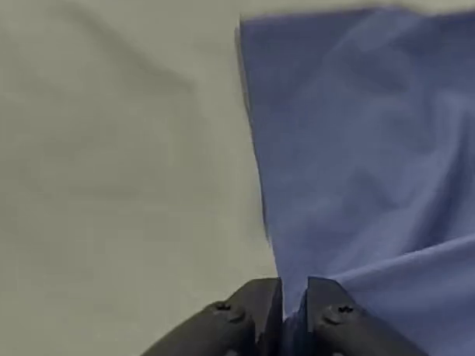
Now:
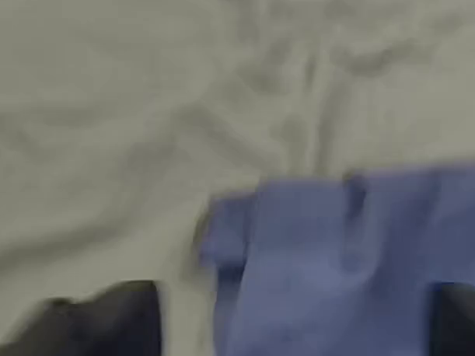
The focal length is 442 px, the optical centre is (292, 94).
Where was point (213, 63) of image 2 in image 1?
[147, 322]
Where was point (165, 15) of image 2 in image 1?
[86, 194]
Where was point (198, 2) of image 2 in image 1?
[136, 161]
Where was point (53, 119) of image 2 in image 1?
out of view
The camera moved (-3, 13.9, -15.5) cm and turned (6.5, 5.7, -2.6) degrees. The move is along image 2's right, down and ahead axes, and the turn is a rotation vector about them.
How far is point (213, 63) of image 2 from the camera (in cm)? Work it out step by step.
Same point in image 1: (147, 322)
Lens distortion: too large to triangulate
Depth by eye ≈ 30.8 cm
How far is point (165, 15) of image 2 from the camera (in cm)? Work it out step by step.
Same point in image 1: (86, 194)
Lens distortion: too large to triangulate
Depth by eye ≈ 35.6 cm
